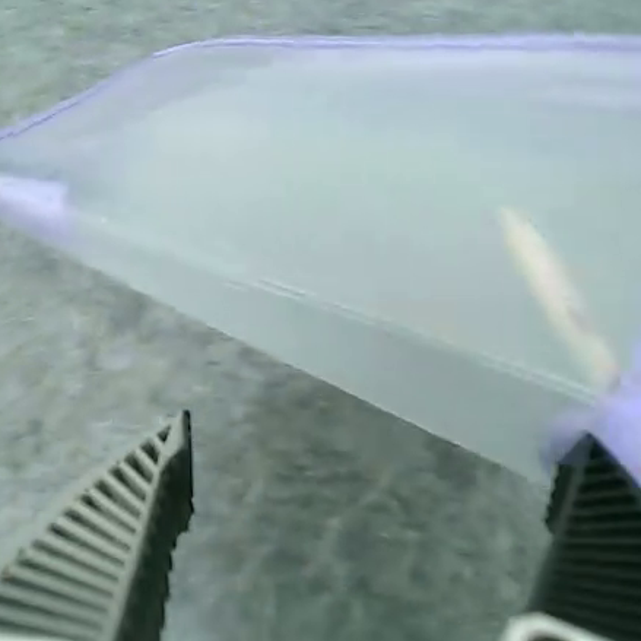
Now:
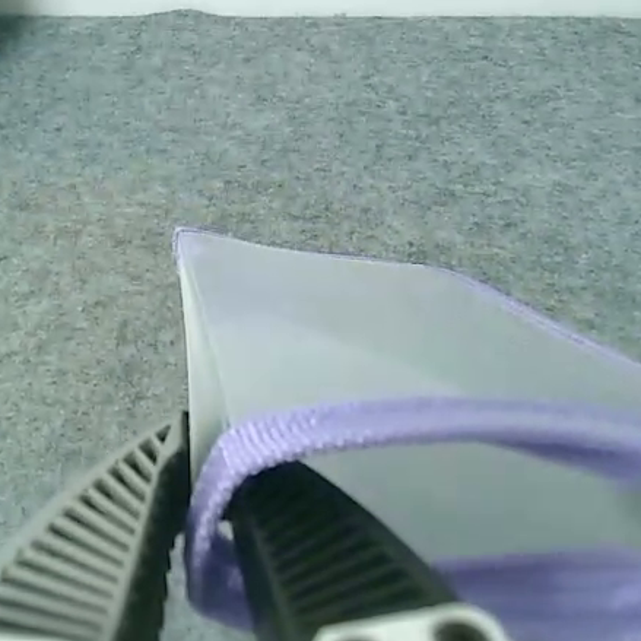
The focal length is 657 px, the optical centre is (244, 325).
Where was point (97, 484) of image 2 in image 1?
on the gripper
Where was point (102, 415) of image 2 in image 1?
out of view
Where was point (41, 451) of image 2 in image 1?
out of view
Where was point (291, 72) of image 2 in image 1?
out of view
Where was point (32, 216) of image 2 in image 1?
out of view
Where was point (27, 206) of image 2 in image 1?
out of view
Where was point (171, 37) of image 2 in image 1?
out of view
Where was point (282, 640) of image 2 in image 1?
on the gripper
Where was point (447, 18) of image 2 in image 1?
out of view
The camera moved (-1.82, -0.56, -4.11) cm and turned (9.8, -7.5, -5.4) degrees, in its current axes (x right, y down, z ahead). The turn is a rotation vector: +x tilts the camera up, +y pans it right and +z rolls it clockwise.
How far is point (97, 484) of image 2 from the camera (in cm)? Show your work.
Same point in image 1: it moves with the camera, so can't triangulate
Depth by eye ≈ 10.4 cm
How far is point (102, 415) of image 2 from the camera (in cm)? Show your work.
Same point in image 1: out of view, so can't triangulate
Depth by eye ≈ 27.3 cm
